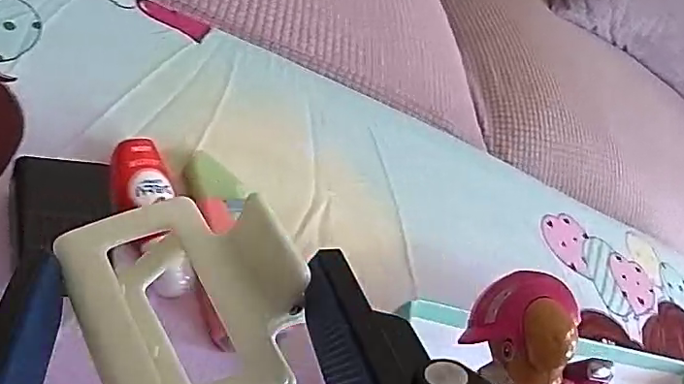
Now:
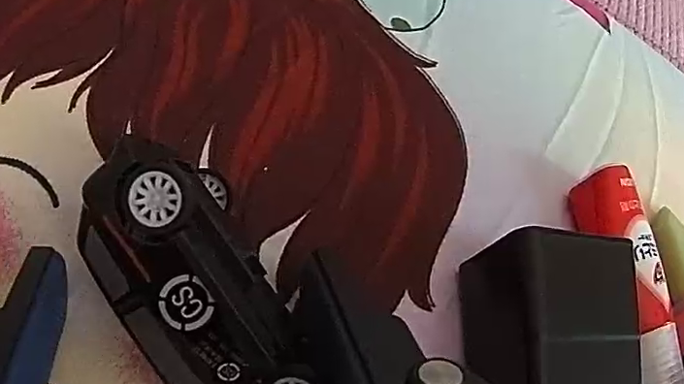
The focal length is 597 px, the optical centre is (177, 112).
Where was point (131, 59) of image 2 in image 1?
out of view
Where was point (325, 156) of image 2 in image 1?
out of view
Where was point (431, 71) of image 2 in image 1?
[11, 83]
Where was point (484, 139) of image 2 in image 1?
[45, 119]
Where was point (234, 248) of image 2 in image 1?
out of view
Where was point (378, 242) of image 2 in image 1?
out of view
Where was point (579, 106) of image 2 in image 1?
[137, 95]
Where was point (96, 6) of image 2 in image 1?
out of view
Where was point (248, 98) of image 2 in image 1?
out of view
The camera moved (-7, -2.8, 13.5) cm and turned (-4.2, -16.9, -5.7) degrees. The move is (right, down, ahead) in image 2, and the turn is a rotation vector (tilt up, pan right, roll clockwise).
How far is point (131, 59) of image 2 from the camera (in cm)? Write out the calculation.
In image 1: out of view, so can't triangulate
Estimated depth ≈ 14.9 cm
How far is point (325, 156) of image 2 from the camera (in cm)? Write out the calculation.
In image 1: out of view, so can't triangulate
Estimated depth ≈ 14.6 cm
